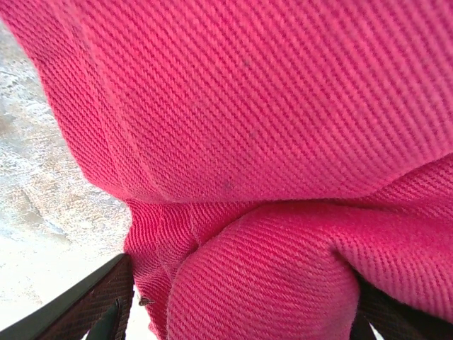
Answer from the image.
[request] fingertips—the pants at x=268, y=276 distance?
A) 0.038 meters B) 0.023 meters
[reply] A
